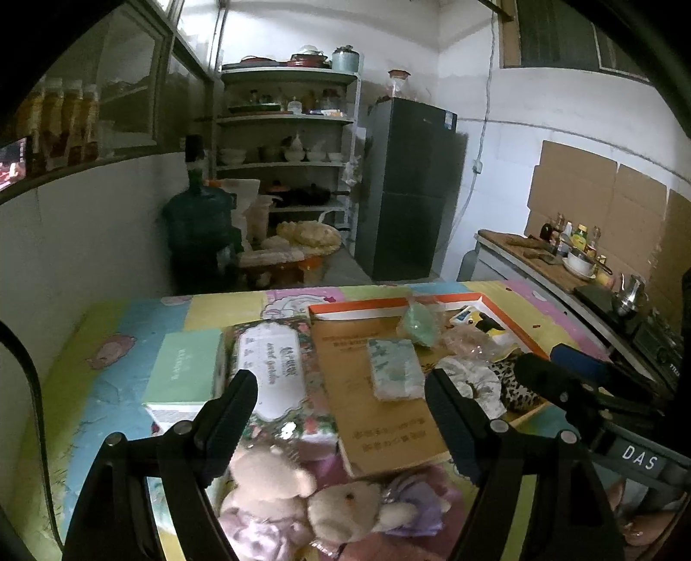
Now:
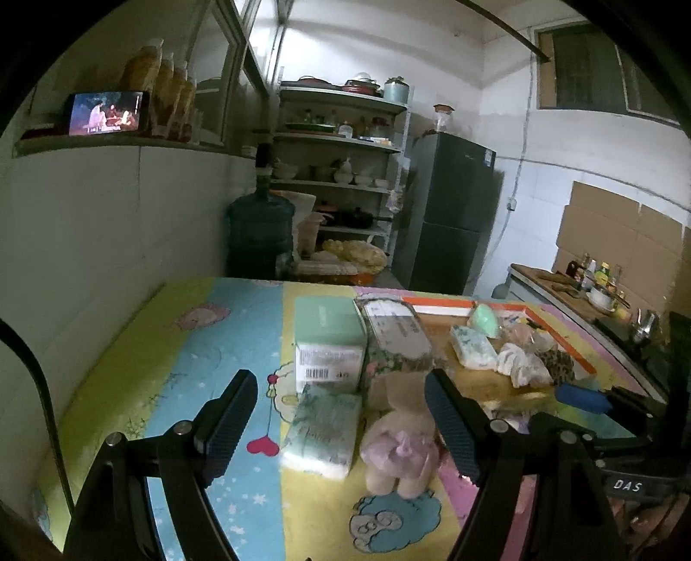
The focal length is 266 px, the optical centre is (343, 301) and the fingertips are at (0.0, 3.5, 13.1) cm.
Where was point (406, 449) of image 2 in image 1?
[255, 534]
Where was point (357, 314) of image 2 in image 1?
[219, 355]
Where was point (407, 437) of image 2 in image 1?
[253, 522]
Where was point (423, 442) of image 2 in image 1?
[273, 529]
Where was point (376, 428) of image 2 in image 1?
[227, 502]
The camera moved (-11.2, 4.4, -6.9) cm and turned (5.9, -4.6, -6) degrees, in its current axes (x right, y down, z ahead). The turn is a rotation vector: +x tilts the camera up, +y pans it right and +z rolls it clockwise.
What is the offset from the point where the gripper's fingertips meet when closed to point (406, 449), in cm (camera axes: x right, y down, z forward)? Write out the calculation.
Match in image 1: (255, 534)
Lens distortion: too large to triangulate
Depth by eye ≈ 17.2 cm
Right of the camera ≈ 4.7 cm
Down from the camera ≈ 11.1 cm
From the fingertips = (right, down, depth) − fingertips = (4.7, 11.1, 17.2) − (0.0, 3.5, 13.1) = (4.7, 7.6, 4.1) cm
Would the fingertips close on that exact spot? no
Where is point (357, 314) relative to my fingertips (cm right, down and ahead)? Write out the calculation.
Match in image 1: (219, 355)
Lens distortion: too large to triangulate
Depth by eye ≈ 27.8 cm
Right of the camera = (x − centre x) × depth ÷ focal length = (357 − 343) × 27.8 ÷ 266 = 1.5 cm
Down from the camera = (y − centre y) × depth ÷ focal length = (314 − 301) × 27.8 ÷ 266 = 1.4 cm
From the fingertips = (right, down, depth) − fingertips = (1.5, 1.4, 27.8) − (0.0, 3.5, 13.1) = (1.5, -2.1, 14.7) cm
Would the fingertips close on that exact spot? no
